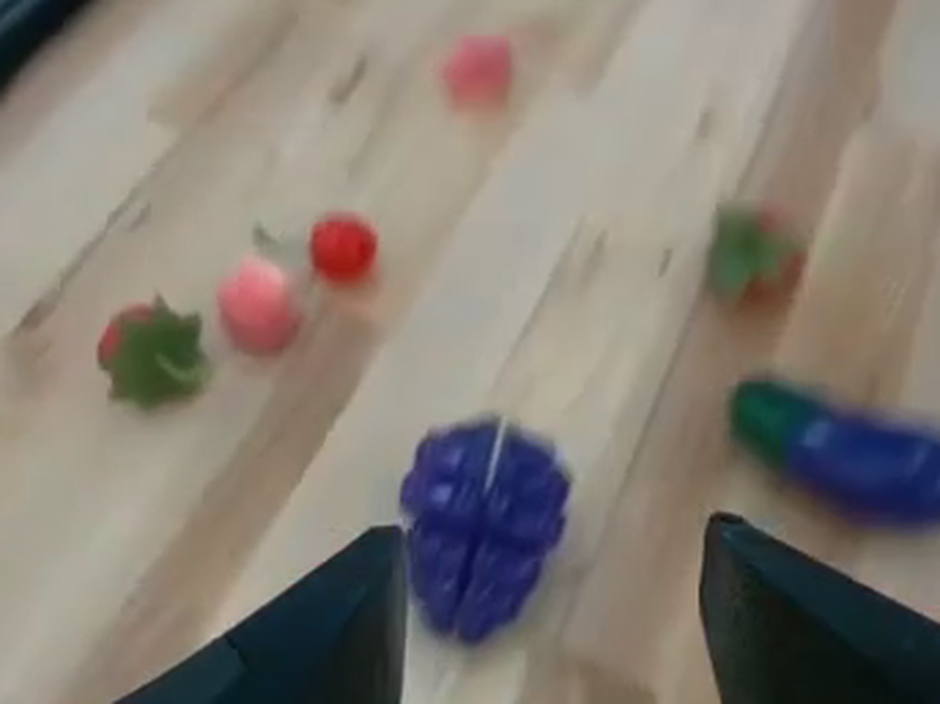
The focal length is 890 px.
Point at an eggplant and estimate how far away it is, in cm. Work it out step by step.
Position in the image: (881, 464)
Edges: (832, 508), (860, 410)
Apparent span = √((860 - 832)² + (508 - 410)²) = 102 px
Actual span ≈ 3.1 cm
Distance from the camera = focal length × actual span / apparent span = 890 × 3.1 / 102 = 27.0 cm
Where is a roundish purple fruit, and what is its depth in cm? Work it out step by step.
Position in the image: (486, 483)
Edges: (427, 623), (519, 428)
Apparent span = √((519 - 427)² + (623 - 428)²) = 216 px
Actual span ≈ 6.2 cm
Distance from the camera = focal length × actual span / apparent span = 890 × 6.2 / 216 = 25.5 cm
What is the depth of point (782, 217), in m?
0.352
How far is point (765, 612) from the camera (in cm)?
8.6
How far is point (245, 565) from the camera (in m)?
0.282
